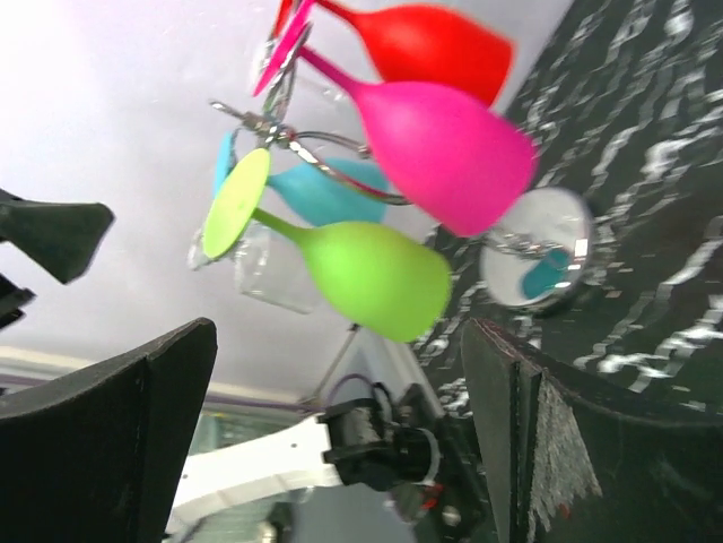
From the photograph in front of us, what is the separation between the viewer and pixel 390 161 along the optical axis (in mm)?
278

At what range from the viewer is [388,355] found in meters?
0.703

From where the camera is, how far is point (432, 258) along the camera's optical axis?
0.326 meters

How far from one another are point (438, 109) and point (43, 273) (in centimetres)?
61.6

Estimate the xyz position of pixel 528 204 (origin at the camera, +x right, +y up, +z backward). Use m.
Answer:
(0.186, 0.080, -0.497)

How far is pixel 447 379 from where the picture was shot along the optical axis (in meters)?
0.563

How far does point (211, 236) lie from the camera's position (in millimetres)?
282

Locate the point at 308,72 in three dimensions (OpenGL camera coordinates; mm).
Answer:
(-67, 255, -557)

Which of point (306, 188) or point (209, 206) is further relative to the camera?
point (209, 206)

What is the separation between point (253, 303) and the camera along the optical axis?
730 mm

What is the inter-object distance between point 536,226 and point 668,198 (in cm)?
12.4

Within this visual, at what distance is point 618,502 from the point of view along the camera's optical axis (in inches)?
2.58

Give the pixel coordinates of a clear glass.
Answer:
(272, 283)

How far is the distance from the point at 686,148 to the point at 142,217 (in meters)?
0.627

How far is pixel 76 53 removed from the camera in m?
0.491

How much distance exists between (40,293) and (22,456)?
27.93 inches

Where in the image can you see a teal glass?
[322,192]

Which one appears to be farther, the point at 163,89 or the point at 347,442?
the point at 163,89

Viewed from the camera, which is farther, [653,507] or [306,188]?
[306,188]
